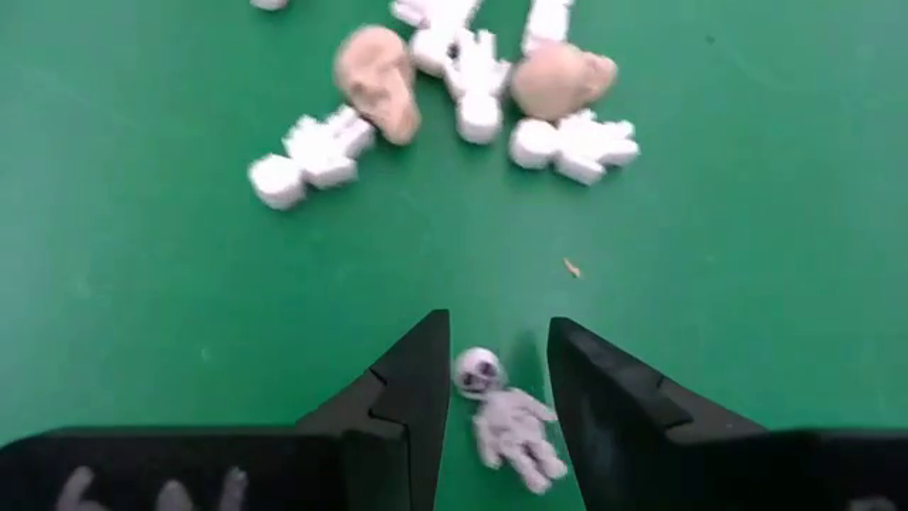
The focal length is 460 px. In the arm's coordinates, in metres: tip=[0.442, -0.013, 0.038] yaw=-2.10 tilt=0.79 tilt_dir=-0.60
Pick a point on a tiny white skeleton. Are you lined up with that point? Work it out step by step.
Tiny white skeleton: at (507, 416)
Going straight down, the gripper lands at: (498, 340)
Error right in the image ≈ 0.002 m
Error up in the image ≈ -0.017 m
Image right, in the arm's axes = (cos(yaw), sin(yaw)) = (cos(-2.10), sin(-2.10)) = (-0.505, -0.863)
Image up, in the arm's axes = (-sin(yaw), cos(yaw)) = (0.863, -0.505)
Move = error right × image right + error up × image up = 0.002 × (-0.505, -0.863) + (-0.017) × (0.863, -0.505) = (-0.016, 0.007) m
New position = tip + move = (0.442, -0.013) + (-0.016, 0.007) = (0.426, -0.006) m
Length of the move = √((-0.016)² + 0.007²) = 0.017 m
Lined up (within 0.02 m)? 0.017 < 0.02, so yes
